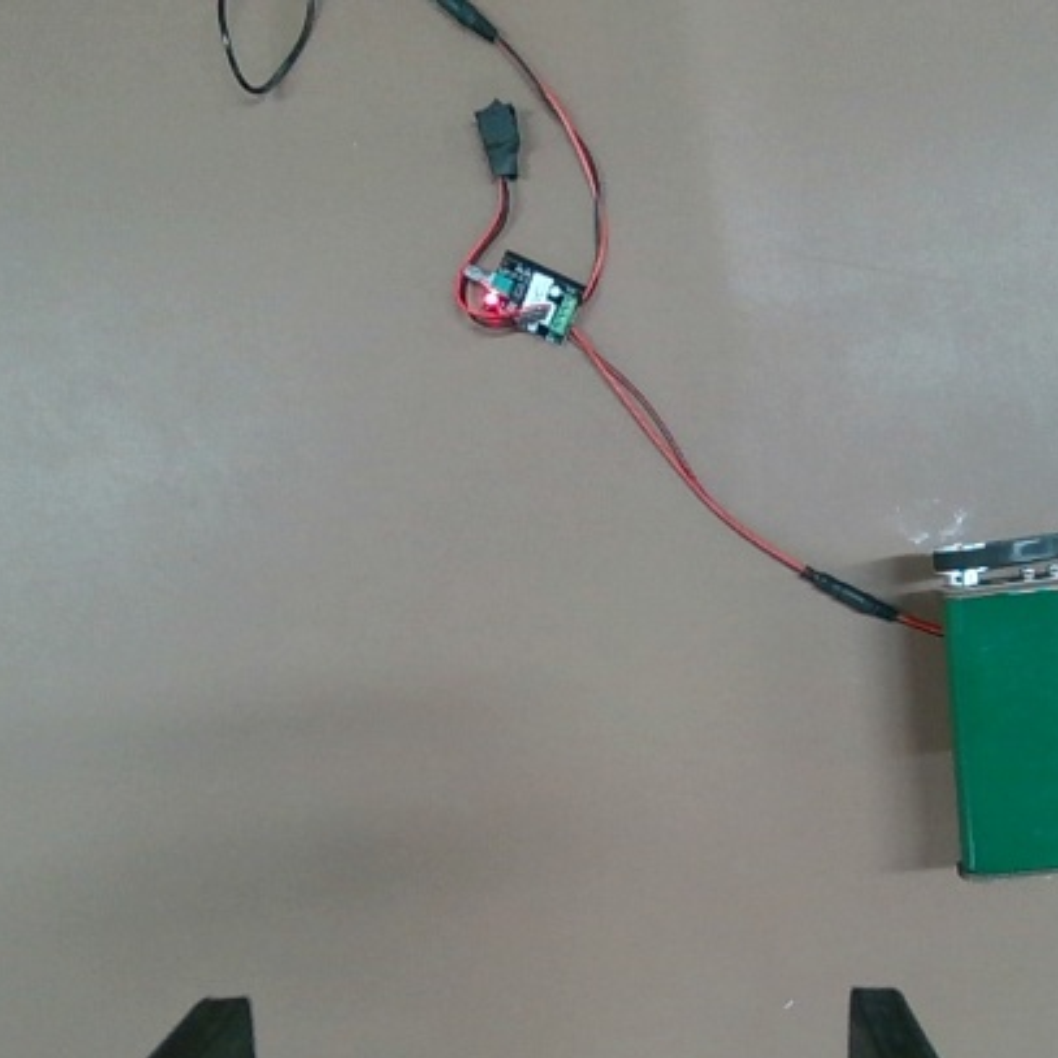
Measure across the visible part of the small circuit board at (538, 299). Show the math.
Real size: about 5.0 cm
Edge pixels: (490, 278), (573, 316)
Size in the image = sqrt((573 - 490)^2 + (316 - 278)^2) = 91 px
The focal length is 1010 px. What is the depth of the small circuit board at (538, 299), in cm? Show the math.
Depth = focal length * real size / size in the image = 1010 * 5.0 / 91 = 55.5 cm
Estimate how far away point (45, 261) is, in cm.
56.8
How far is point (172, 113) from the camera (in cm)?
55.3
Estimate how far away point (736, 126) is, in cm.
54.5
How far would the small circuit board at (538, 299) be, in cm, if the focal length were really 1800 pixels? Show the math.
Depth = focal length * real size / size in the image = 1800 * 5.0 / 91 = 98.9 cm
